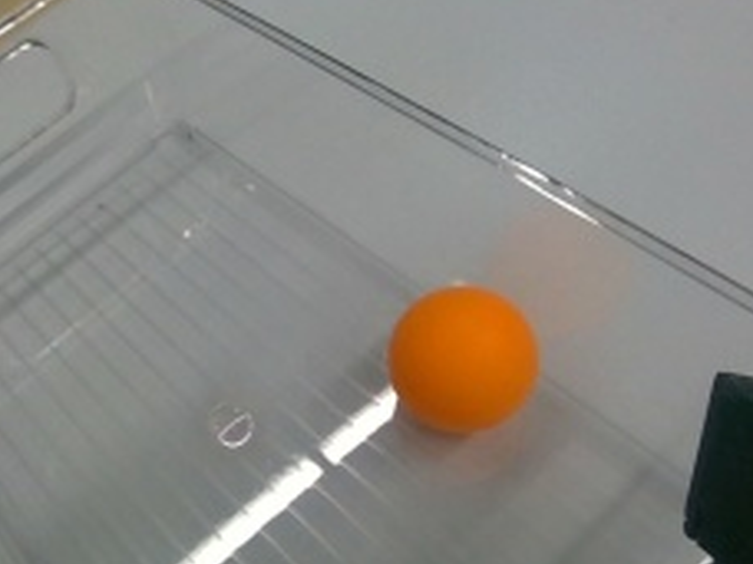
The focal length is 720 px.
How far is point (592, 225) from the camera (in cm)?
24.5
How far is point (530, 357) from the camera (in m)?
0.188
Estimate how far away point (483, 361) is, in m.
0.184
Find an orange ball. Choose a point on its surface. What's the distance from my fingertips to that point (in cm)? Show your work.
Where the fingertips would meet: pixel (335, 397), depth ≈ 11.4 cm
Orange ball: pixel (460, 357), depth ≈ 18.6 cm
Forward = object depth − fingertip depth = 18.6 − 11.4 = 7.2 cm
Right of the fingertips ≈ 3.9 cm
Down from the fingertips ≈ -0.5 cm
Straight-line distance = √(forward² + right² + down²) = √(7.2² + 3.9² + (-0.5)²) = 8.2 cm
